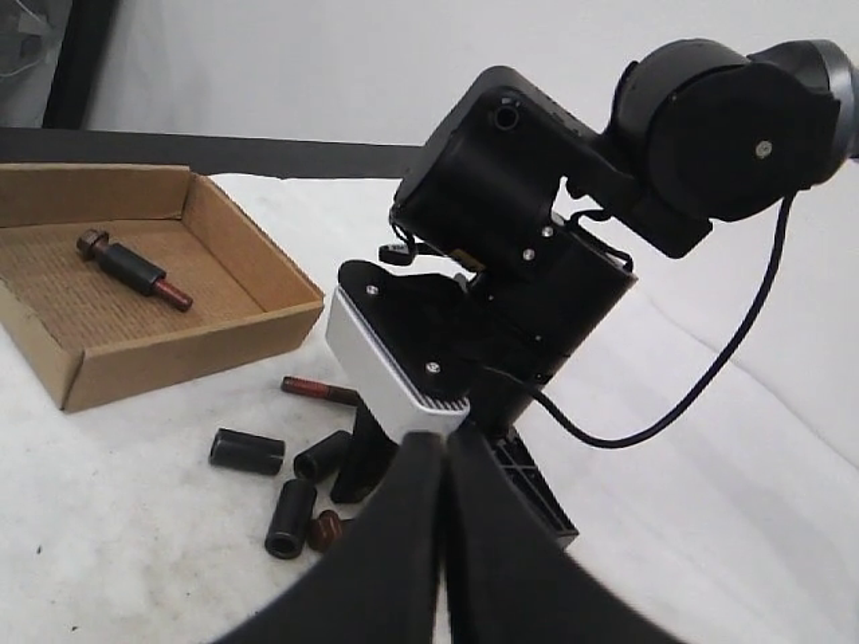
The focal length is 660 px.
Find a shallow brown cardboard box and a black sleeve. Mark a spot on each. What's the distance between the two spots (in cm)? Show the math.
Shallow brown cardboard box: pixel (203, 329), depth ≈ 34.7 cm
Black sleeve: pixel (129, 269), depth ≈ 39.8 cm
Gap in the image plane ≈ 7.0 cm
Depth gap = 39.8 − 34.7 = 5.1 cm
Distance = √(gap in the image plane² + depth gap²) = √(7.0² + 5.1²) = 8.7 cm
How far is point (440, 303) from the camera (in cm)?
28.1
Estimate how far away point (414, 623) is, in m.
0.063
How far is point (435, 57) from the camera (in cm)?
92.1
